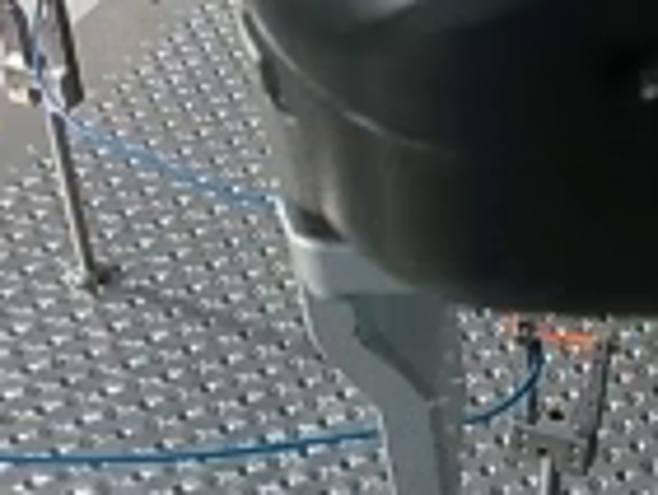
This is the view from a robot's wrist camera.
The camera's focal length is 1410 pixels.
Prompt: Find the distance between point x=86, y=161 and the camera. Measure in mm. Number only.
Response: 832

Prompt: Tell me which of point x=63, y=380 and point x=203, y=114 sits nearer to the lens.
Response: point x=63, y=380

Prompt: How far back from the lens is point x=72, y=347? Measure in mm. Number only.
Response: 715

